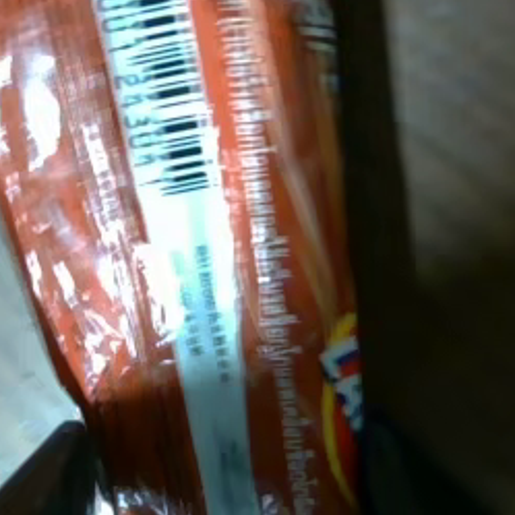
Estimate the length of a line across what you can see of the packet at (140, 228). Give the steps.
Physical span ≈ 4.1 cm
Opposite edges: (13, 247), (343, 198)
Span in pixels = √((343 − 13)² + (247 − 198)²) = 334 px
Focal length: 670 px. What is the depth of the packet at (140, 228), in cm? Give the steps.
Distance from the camera = focal length × physical span / span in pixels = 670 × 4.1 / 334 = 8.2 cm
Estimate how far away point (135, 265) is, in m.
0.078
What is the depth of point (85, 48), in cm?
7.5
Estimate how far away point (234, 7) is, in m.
0.071
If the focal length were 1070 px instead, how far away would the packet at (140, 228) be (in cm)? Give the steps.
Distance from the camera = focal length × physical span / span in pixels = 1070 × 4.1 / 334 = 13.1 cm
